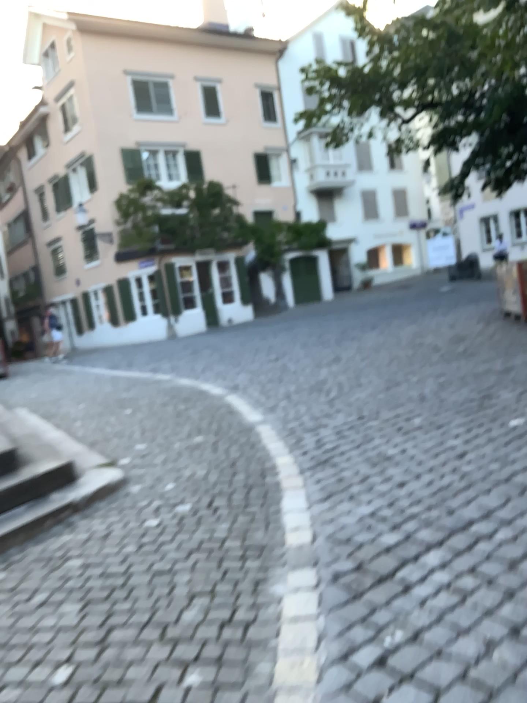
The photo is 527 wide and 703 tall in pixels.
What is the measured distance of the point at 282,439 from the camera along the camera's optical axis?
16.0ft

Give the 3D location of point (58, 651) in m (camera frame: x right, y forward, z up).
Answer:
(-0.77, 2.23, -1.16)

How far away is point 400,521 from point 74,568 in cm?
164

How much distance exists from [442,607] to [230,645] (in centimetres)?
80

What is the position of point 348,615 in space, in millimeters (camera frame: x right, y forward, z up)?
(328, 2246, -1029)

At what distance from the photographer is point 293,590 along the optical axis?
97.6 inches

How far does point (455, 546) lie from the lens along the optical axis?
8.66ft

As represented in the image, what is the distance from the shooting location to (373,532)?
2918mm

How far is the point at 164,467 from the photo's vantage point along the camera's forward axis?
440 cm

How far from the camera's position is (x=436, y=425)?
4.59 meters

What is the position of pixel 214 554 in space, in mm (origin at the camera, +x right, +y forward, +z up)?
(-236, 2898, -1032)

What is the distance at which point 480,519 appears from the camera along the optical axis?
113 inches

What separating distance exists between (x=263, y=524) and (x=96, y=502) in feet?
3.99

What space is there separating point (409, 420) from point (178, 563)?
103 inches

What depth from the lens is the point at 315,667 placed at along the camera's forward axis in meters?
1.97

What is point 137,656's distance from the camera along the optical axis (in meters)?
2.15

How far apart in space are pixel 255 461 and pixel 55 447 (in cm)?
152
